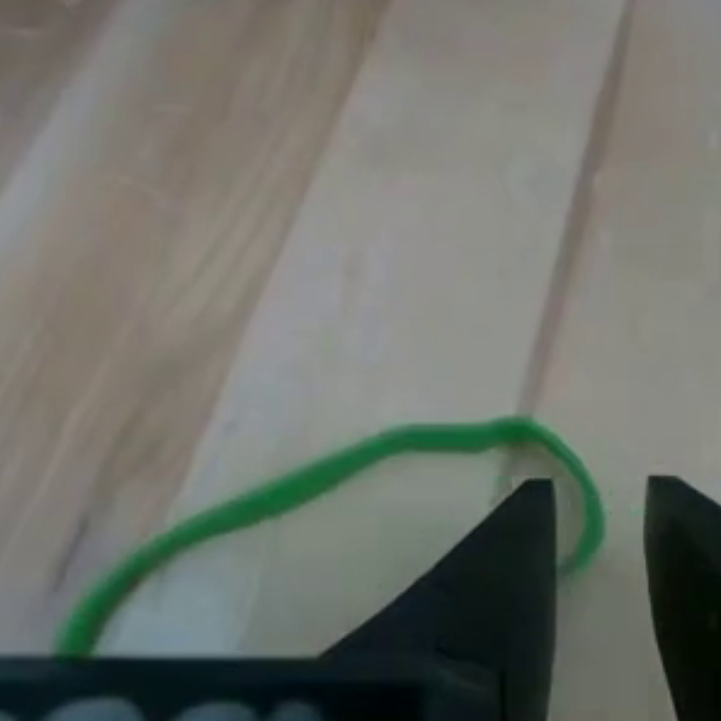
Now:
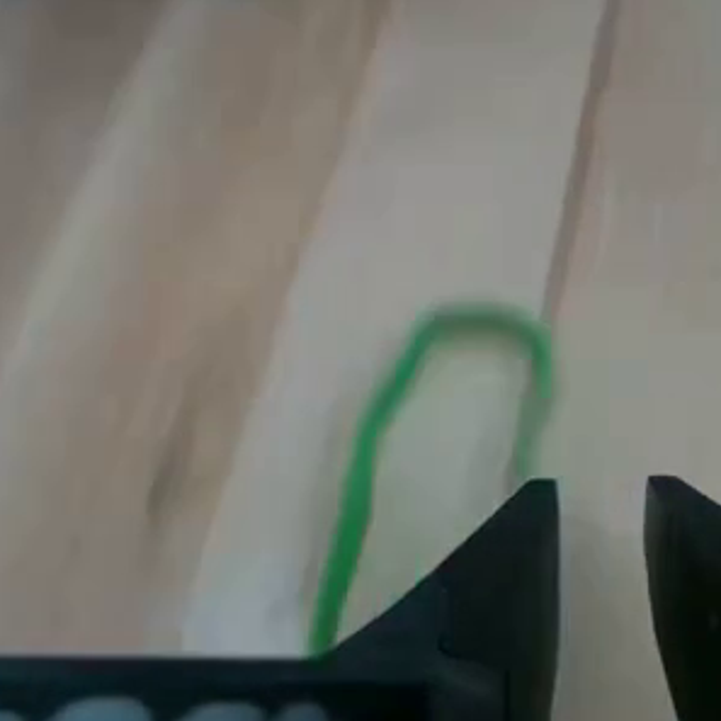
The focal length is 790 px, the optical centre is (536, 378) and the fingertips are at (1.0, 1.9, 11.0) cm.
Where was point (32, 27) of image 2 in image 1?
out of view
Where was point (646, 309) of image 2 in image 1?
[635, 401]
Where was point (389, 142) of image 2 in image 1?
[369, 175]
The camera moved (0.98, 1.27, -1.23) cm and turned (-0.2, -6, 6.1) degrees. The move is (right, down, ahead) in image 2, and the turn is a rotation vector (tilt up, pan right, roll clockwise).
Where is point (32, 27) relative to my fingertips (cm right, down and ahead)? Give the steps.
In image 1: out of view, so can't triangulate
Depth ≈ 15.7 cm
Right of the camera ≈ -10.2 cm
Down from the camera ≈ -7.1 cm
Offset = (right, down, depth) - fingertips = (-10.2, -7.1, 15.7) - (1.0, 1.9, 11.0) = (-11.2, -9.0, 4.7) cm
Would the fingertips close on that exact spot? no
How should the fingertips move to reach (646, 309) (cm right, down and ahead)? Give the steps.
In image 1: (635, 401)
Lens distortion: small
Corrected for the turn = (635, 401) rotated by (0.2, 6, -6.1) degrees = (722, 383)
Parallax in x = 722 - 646 = 76 px
Pixels from centre = 722 - 536 = 186 px
Depth = (focal length · move right - pixels from centre · move ahead) / parallax = (790 · 0.98 - 186 · (-1.23)) / 76 = (774.2 - (-228.78)) / 76 = 1002.98 / 76 = 13.2 cm
Right of the camera = (x - centre x) · depth / focal length = (646 - 536) · 13.2 / 790 = 1.8 cm
Down from the camera = (y - centre y) · depth / focal length = (309 - 378) · 13.2 / 790 = -1.2 cm
Offset = (right, down, depth) - fingertips = (1.8, -1.2, 13.2) - (1.0, 1.9, 11.0) = (0.8, -3.1, 2.2) cm
Would the fingertips close on that exact spot? no
